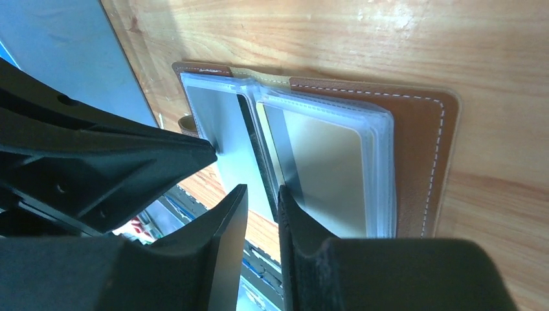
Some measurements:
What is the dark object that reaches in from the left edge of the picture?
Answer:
A black gripper finger
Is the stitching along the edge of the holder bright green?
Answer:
No, the stitching is white.
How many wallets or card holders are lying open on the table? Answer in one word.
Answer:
One
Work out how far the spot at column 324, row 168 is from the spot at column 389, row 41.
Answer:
The distance separating the spot at column 324, row 168 and the spot at column 389, row 41 is roughly 5.1cm.
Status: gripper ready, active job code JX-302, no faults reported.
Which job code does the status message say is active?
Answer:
JX-302
